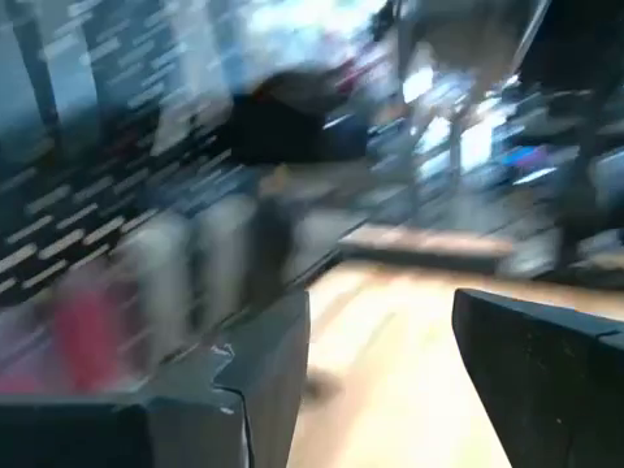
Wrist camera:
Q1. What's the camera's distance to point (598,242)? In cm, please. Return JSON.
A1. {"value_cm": 56.5}

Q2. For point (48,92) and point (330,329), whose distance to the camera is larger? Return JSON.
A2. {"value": "point (330,329)"}

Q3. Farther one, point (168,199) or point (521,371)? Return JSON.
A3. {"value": "point (168,199)"}

